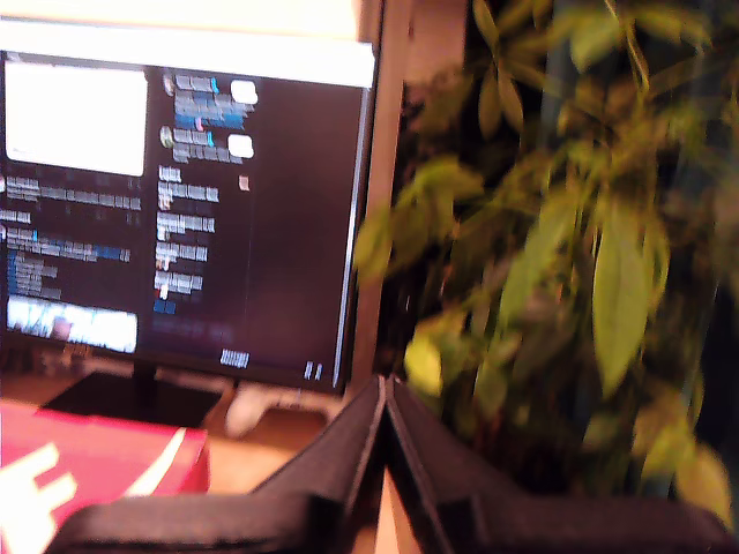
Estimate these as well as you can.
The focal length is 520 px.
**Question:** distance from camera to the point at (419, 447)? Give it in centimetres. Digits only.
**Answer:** 9.2

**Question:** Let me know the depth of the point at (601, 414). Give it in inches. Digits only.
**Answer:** 17.2

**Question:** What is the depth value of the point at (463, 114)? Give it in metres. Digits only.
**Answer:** 0.518

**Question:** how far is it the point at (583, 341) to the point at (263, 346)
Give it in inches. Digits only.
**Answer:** 11.4

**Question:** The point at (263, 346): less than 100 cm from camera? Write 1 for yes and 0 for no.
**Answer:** 1

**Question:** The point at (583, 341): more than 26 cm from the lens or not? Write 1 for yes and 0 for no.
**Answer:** 1

